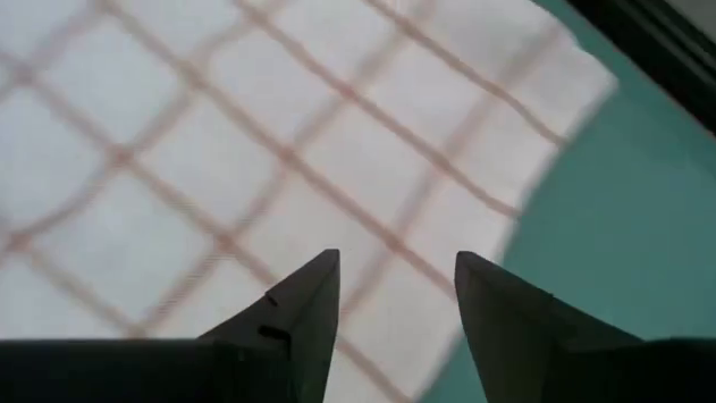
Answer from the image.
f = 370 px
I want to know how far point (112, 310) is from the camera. Looks like 0.179 m.
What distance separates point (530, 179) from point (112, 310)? approx 0.233 m
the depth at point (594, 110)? Somewhere near 0.230 m.
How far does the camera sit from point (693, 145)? That's 0.231 m.
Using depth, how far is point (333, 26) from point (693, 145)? Straight line: 0.240 m.
